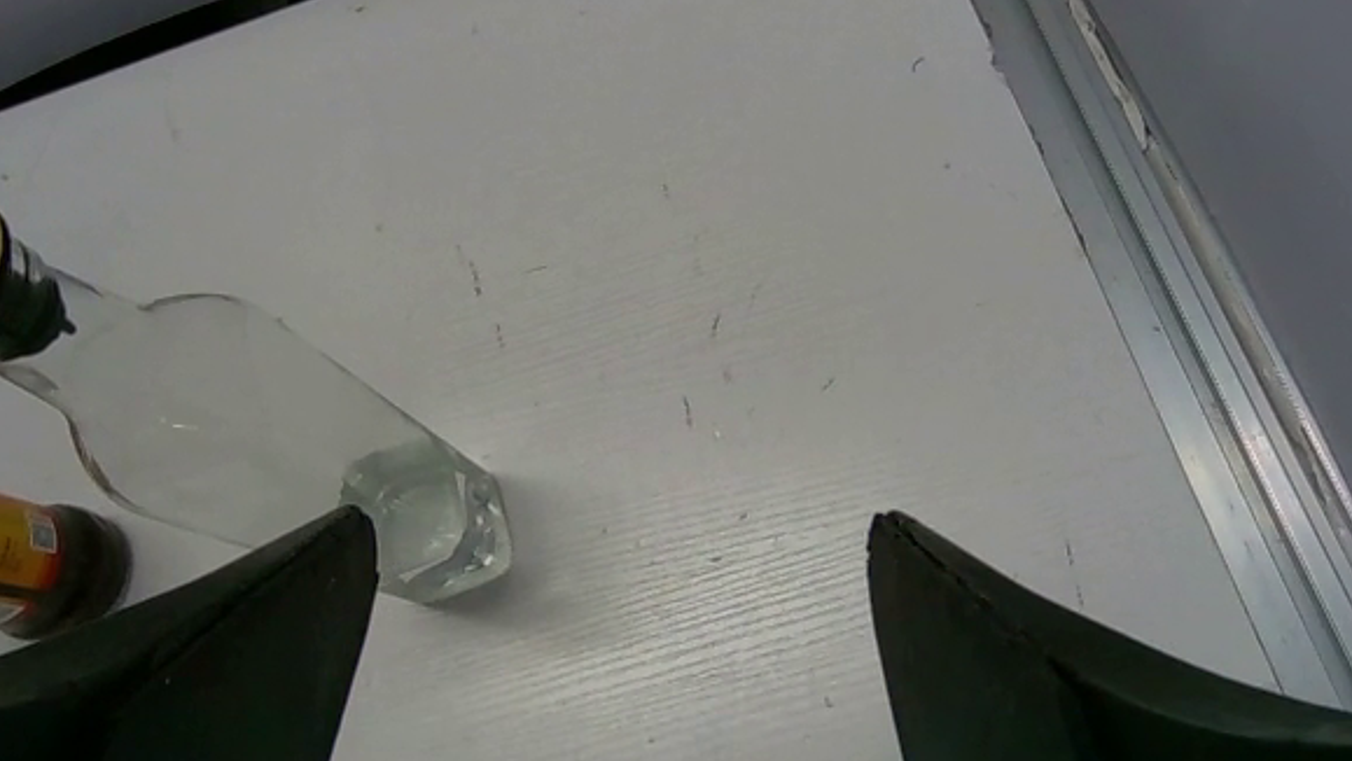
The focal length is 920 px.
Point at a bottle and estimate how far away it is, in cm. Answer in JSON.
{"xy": [215, 426], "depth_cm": 24.4}
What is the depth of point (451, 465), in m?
0.371
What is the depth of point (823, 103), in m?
0.454
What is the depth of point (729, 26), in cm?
48.2
